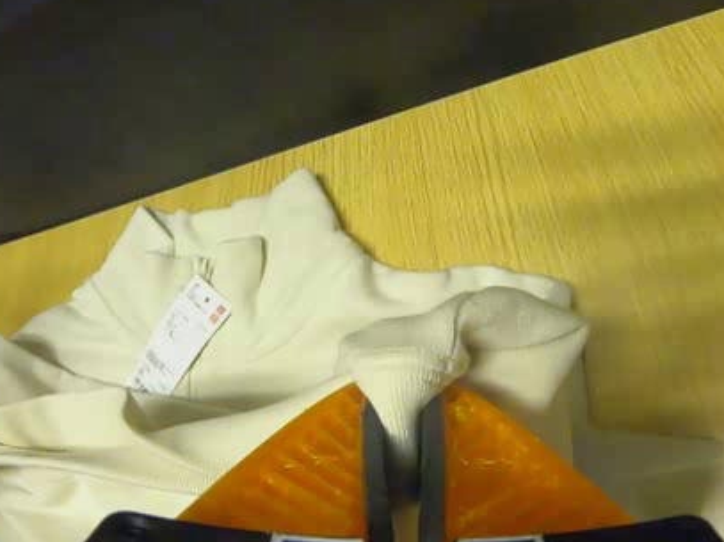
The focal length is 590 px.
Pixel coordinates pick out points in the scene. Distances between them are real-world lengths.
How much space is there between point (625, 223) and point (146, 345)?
0.323 metres

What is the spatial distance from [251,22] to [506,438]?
257mm

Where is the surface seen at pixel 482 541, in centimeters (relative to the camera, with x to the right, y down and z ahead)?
(1.7, 4.8, 7.9)

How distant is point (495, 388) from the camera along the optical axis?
0.148m

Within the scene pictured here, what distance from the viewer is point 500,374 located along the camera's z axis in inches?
5.90

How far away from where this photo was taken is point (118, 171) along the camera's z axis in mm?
399

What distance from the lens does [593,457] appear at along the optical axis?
0.237 metres

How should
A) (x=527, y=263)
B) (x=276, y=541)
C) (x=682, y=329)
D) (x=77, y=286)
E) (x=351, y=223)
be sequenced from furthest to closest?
1. (x=77, y=286)
2. (x=351, y=223)
3. (x=527, y=263)
4. (x=682, y=329)
5. (x=276, y=541)

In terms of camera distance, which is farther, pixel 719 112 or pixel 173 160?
pixel 173 160

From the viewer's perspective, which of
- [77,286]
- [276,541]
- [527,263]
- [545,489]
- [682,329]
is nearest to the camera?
[276,541]

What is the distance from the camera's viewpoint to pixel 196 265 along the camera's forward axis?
0.393 meters

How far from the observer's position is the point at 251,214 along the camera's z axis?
385 mm

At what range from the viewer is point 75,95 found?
30.5 cm

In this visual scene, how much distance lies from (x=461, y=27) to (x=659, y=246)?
0.175 meters

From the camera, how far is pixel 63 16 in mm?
243

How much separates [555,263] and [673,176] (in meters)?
0.085

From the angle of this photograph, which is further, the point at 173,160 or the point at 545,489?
the point at 173,160

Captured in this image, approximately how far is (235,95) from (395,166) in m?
0.112

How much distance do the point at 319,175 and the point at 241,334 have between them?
5.07 inches

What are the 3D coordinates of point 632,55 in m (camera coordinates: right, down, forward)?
(0.171, -0.146, 0.308)

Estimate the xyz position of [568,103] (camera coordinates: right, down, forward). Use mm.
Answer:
(125, -111, 318)

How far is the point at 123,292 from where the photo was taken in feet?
1.357

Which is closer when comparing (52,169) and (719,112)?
(719,112)
